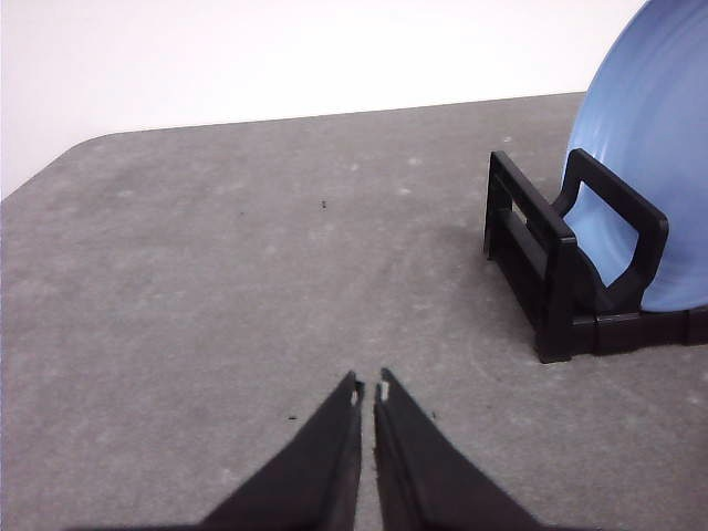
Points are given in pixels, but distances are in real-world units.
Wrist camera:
Any idea how far point (535, 491) is from point (438, 308)?
Answer: I'd say 13.4cm.
Any idea how far point (472, 124) is from point (236, 502)?
Answer: I'd say 60.7cm.
Any idea how far point (324, 266) is from point (397, 94)?
Answer: I'd say 39.5cm.
I'd like to know which is nearer the camera: point (551, 386) or point (236, 502).
Answer: Closer: point (236, 502)
Estimate how far from the lens point (438, 308) is.
Answer: Around 33.1cm.
Given point (324, 266) and point (397, 94), return the one farther from the camera.
Answer: My answer is point (397, 94).
What distance separates point (472, 124) from the camera?
Answer: Its depth is about 62.3cm.
